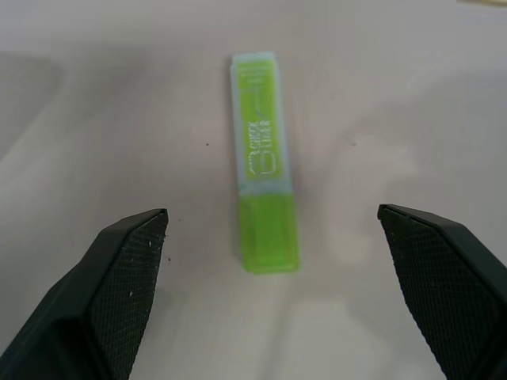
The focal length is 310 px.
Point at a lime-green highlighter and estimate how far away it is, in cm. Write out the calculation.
Location: (268, 227)
Opposite edges: (237, 164), (288, 161)
Size in pixels = sqrt((288 - 237)^2 + (164 - 161)^2) = 51 px
True size: about 2.6 cm
Distance = focal length * true size / size in pixels = 310 * 2.6 / 51 = 15.8 cm
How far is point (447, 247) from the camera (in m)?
0.069
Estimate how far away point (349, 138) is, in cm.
16.6
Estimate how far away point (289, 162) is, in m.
0.160
